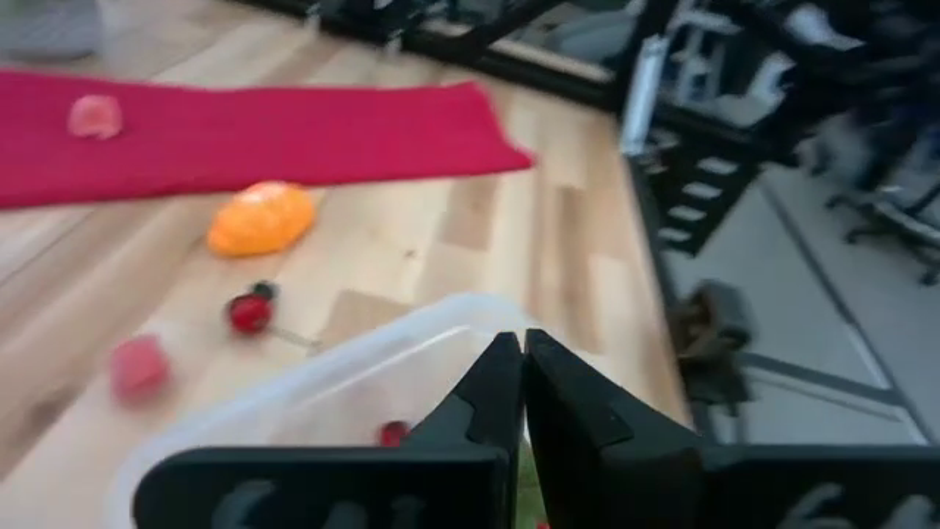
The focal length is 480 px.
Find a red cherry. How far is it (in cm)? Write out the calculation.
Position in the image: (250, 307)
Endpoints: (250, 294), (250, 334)
Apparent size = 334 − 294 = 40 px
True size ≈ 2.1 cm
Depth = focal length × true size ÷ apparent size = 480 × 2.1 ÷ 40 = 25.2 cm
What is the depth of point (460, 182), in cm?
42.9
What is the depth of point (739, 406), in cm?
27.9
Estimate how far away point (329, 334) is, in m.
0.28
